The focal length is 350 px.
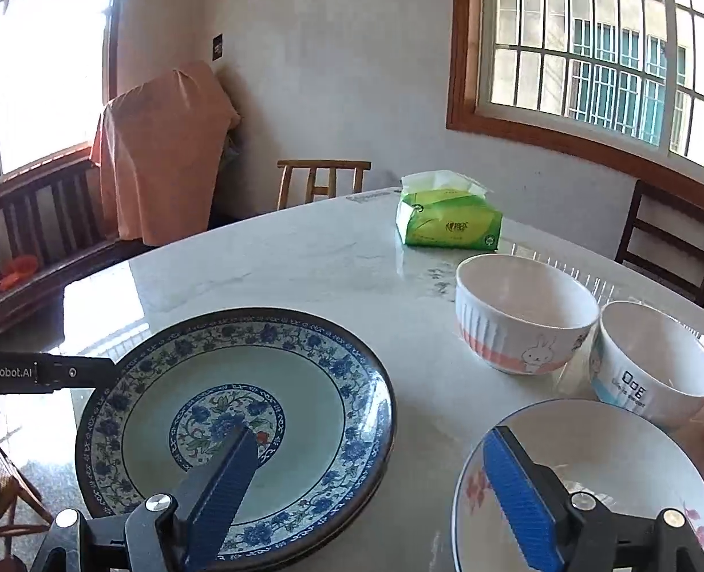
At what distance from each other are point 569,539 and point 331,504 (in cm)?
10.6

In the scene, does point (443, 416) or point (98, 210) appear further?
point (98, 210)

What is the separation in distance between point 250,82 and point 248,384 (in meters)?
2.15

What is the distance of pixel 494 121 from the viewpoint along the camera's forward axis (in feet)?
3.35

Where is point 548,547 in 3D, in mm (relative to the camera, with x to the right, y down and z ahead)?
(43, 56, 52)

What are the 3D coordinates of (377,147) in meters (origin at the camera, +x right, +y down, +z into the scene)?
(0.100, -0.586, 1.400)

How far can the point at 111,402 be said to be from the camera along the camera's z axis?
0.18m

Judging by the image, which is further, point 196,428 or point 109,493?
point 196,428

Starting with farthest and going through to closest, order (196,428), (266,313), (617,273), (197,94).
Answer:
(197,94) > (617,273) > (266,313) > (196,428)

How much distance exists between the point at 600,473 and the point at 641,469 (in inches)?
1.22

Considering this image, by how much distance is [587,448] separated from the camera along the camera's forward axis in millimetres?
160

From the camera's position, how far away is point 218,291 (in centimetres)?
34.9

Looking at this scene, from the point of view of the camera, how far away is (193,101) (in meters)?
1.77

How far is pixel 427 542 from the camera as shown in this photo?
13.1 cm

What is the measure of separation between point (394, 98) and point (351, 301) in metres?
1.22

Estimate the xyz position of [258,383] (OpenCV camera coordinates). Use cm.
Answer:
(-6.0, 6.1, 21.4)

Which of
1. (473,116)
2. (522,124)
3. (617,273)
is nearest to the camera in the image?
(617,273)

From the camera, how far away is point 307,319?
0.25m

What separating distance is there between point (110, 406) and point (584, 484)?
0.969 ft

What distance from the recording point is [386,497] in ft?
0.51

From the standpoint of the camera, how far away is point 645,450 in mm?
143

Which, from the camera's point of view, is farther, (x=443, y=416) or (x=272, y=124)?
(x=272, y=124)

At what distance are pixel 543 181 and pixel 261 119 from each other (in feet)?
5.15
